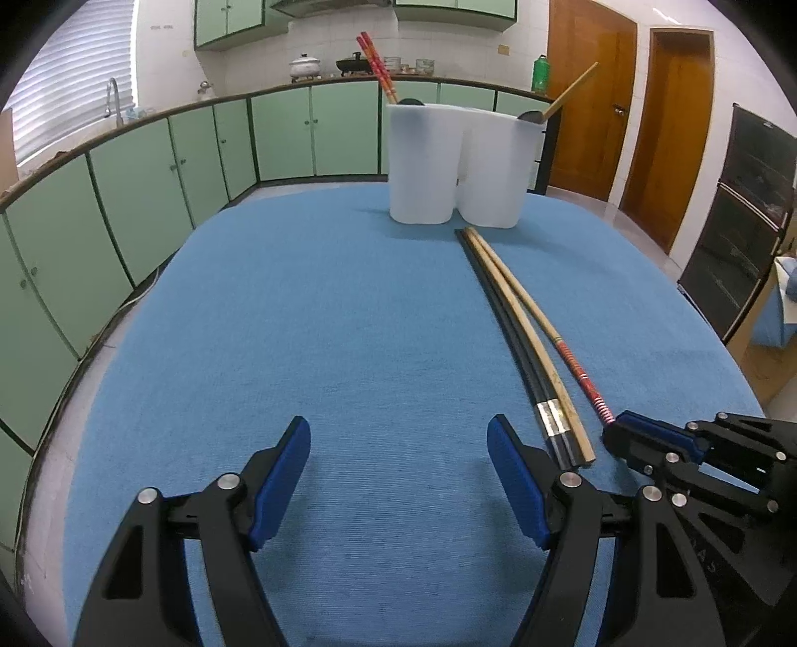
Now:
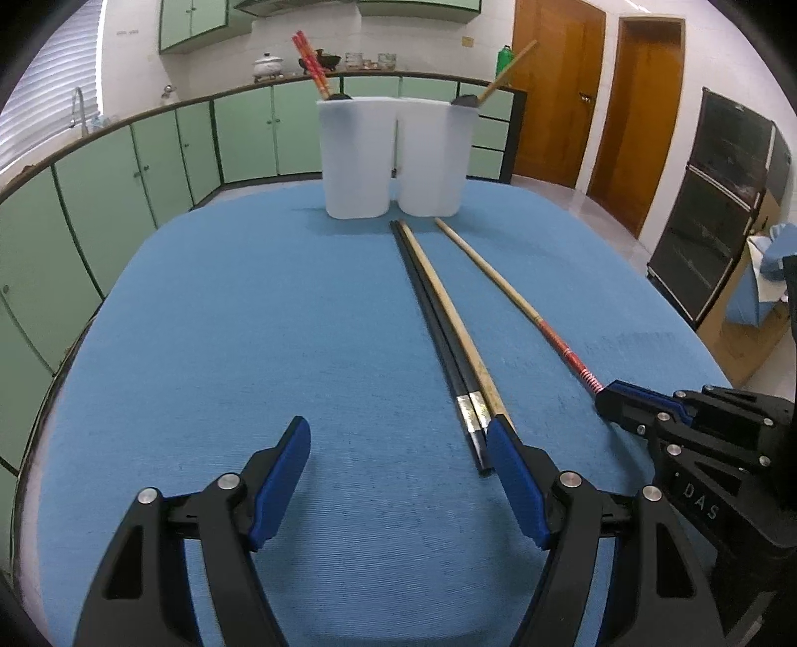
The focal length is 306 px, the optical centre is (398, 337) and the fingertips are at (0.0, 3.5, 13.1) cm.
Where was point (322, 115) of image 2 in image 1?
[392, 119]
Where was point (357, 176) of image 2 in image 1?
[425, 182]
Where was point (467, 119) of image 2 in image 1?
[532, 134]
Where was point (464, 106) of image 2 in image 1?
[529, 122]
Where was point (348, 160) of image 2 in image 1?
[418, 166]
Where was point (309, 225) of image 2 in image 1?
[374, 228]
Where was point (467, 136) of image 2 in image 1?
[531, 151]
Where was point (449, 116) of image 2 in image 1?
[516, 130]
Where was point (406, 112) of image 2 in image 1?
[475, 122]
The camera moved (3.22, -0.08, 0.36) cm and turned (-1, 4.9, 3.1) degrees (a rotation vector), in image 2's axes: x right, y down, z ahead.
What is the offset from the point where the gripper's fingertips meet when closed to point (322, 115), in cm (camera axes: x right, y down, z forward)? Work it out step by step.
Same point in image 1: (392, 119)
Lens distortion: too large to triangulate
Estimated depth ~ 20.2 cm
Right of the camera ~ -6.4 cm
Down from the camera ~ -18.8 cm
Offset = (right, down, depth) - fingertips = (-6.4, -18.8, 20.2) - (0.0, 3.5, 13.1) = (-6.4, -22.3, 7.1) cm
Is that point where the fingertips would close? no
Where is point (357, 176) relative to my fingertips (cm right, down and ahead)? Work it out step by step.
Same point in image 1: (425, 182)
Lens distortion: too large to triangulate
Estimated depth ~ 24.8 cm
Right of the camera ~ -3.7 cm
Down from the camera ~ -14.6 cm
Offset = (right, down, depth) - fingertips = (-3.7, -14.6, 24.8) - (0.0, 3.5, 13.1) = (-3.7, -18.1, 11.7) cm
Is that point where the fingertips would close? no
